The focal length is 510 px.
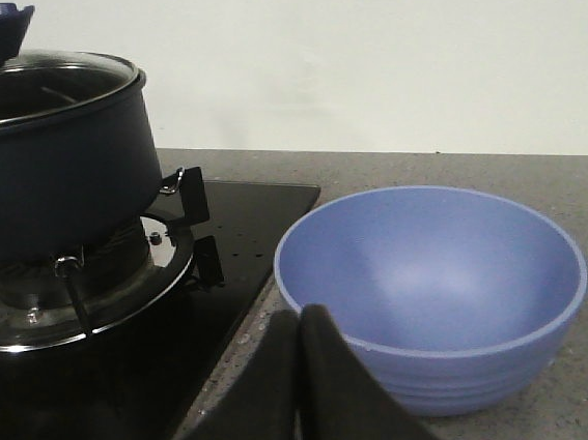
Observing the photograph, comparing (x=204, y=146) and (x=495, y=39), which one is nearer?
(x=495, y=39)

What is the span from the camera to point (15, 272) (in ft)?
1.113

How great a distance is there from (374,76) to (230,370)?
36.3 cm

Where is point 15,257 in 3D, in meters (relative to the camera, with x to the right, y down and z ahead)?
(-0.163, 0.022, 0.302)

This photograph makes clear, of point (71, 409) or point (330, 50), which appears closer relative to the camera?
point (71, 409)

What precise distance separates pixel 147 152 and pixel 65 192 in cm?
6.9

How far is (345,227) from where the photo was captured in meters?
0.316

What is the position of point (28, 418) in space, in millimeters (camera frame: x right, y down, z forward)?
(-142, 106, 279)

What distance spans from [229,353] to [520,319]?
0.548ft

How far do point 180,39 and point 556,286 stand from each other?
1.588 feet

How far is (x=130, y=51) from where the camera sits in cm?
60.5

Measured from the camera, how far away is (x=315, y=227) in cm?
30.2

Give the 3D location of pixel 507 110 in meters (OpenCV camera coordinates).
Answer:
(0.220, -0.113, 0.521)

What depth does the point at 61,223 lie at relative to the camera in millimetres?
303

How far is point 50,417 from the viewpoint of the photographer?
278 mm

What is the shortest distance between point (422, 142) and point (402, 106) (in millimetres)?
47

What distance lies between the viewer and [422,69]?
0.525m

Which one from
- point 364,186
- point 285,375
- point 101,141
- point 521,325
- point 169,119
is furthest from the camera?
point 169,119

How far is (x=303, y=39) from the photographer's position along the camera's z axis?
0.543 meters

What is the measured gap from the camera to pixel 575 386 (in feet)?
0.857

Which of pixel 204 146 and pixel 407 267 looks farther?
pixel 204 146

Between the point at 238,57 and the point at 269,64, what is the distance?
1.46 inches

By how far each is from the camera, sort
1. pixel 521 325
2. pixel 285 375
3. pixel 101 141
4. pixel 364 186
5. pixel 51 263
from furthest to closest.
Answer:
pixel 364 186 → pixel 51 263 → pixel 101 141 → pixel 521 325 → pixel 285 375
